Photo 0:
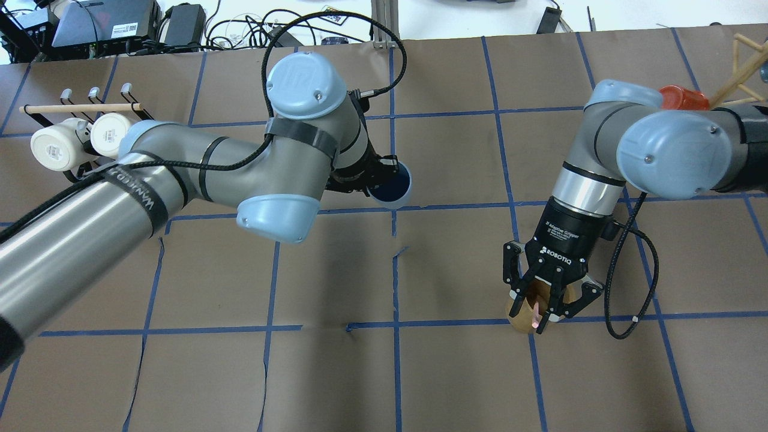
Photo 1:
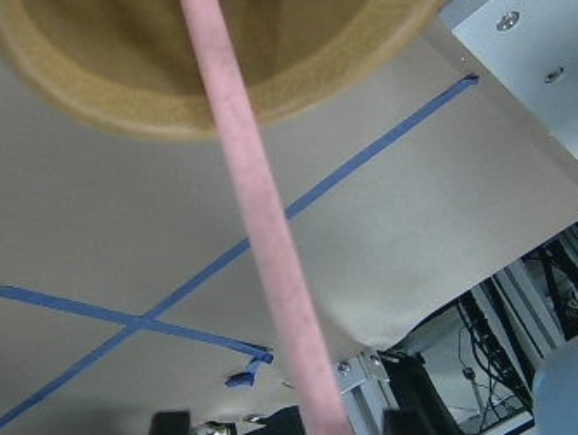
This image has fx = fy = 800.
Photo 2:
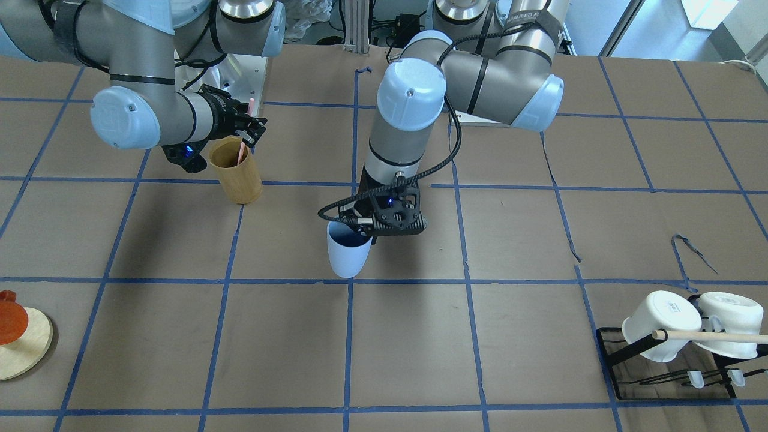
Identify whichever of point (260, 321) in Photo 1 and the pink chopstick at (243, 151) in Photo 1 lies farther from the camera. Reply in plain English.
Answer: Depth comparison of point (260, 321) in Photo 1 and the pink chopstick at (243, 151) in Photo 1: the farther is point (260, 321) in Photo 1.
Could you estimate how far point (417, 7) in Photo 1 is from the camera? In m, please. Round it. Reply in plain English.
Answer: By my estimate, point (417, 7) in Photo 1 is 0.14m from the camera.
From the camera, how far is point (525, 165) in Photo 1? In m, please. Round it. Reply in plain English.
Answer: Along the camera's viewing axis, point (525, 165) in Photo 1 is 0.49m out.
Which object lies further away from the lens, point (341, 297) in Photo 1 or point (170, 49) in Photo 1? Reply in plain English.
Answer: Of point (341, 297) in Photo 1 and point (170, 49) in Photo 1, the one sitting further away is point (341, 297) in Photo 1.
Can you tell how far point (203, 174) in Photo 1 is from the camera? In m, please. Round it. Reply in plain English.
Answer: The camera is separated from point (203, 174) in Photo 1 by 0.38m.
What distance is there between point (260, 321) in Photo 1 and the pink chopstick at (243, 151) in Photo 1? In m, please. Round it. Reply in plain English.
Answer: Straight-line distance, point (260, 321) in Photo 1 to the pink chopstick at (243, 151) in Photo 1: 0.41m.
